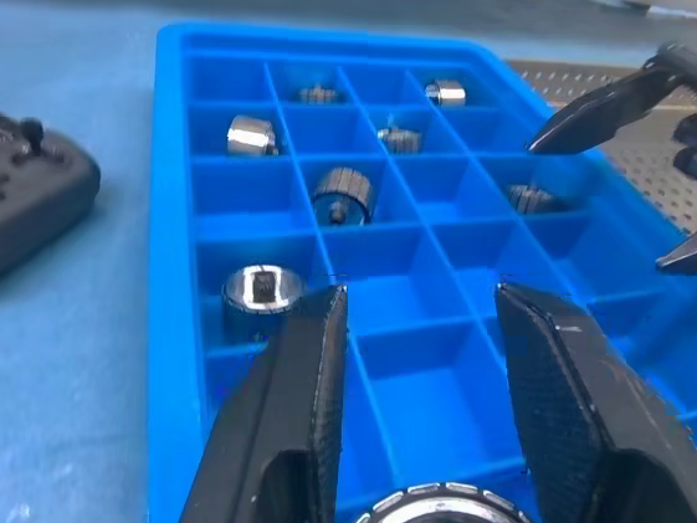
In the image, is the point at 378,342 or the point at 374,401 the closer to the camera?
the point at 374,401

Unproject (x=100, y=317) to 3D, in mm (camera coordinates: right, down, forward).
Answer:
(-102, 23, 203)

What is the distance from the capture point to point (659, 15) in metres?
0.723

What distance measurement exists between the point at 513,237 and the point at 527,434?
0.172 m

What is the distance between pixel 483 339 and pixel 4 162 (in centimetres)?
22.1

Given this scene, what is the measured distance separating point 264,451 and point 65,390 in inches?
5.87

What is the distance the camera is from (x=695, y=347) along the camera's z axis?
8.04 inches

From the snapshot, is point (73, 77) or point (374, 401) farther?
point (73, 77)

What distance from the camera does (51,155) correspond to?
0.231 m

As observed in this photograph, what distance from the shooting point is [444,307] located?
212mm

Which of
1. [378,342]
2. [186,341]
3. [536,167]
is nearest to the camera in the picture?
[186,341]

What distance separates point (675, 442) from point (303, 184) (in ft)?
0.650

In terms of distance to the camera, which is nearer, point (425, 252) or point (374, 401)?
point (374, 401)

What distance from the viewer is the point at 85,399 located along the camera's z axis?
176 millimetres

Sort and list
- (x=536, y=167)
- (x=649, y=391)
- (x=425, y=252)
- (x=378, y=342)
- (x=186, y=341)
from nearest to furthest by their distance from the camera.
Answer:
(x=649, y=391) → (x=186, y=341) → (x=378, y=342) → (x=425, y=252) → (x=536, y=167)

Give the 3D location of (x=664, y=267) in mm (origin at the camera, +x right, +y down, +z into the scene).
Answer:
(118, 2, 176)

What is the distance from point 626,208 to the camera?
0.239m

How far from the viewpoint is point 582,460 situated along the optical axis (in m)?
0.064

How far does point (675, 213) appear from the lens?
0.339 meters

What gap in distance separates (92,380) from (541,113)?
277 millimetres

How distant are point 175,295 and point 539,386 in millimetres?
117

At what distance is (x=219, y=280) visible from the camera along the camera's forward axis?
212 millimetres

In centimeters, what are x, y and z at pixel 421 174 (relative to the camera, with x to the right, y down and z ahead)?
(4.2, -4.9, 27.7)
